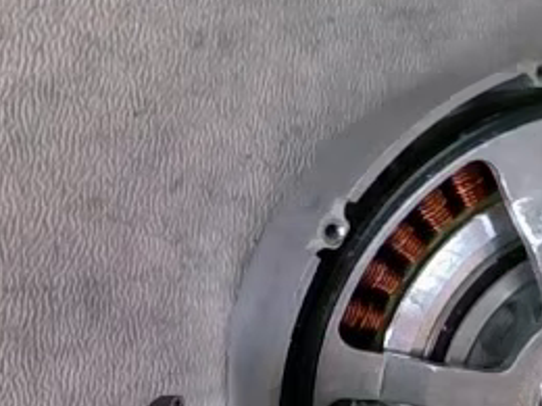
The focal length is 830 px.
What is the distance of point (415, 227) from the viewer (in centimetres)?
11.3

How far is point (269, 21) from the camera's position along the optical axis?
0.134 metres

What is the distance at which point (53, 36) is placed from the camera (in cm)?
11.8

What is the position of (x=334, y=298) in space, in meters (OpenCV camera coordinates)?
(0.009, 0.013, 0.114)

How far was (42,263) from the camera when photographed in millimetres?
118

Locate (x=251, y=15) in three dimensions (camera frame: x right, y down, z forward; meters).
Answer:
(-0.003, -0.029, 0.133)

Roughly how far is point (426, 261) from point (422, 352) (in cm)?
1.2

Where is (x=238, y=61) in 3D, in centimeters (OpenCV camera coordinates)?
(-0.5, -2.2, 13.2)

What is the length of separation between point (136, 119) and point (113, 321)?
0.031 metres

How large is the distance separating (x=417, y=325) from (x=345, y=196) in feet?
0.065

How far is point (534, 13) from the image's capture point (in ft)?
0.524

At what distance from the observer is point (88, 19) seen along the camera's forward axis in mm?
120

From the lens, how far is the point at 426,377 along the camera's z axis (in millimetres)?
109

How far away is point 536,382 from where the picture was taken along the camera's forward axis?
109 millimetres

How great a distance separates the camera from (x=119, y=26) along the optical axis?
123 mm

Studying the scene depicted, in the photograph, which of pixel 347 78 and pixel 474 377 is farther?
pixel 347 78
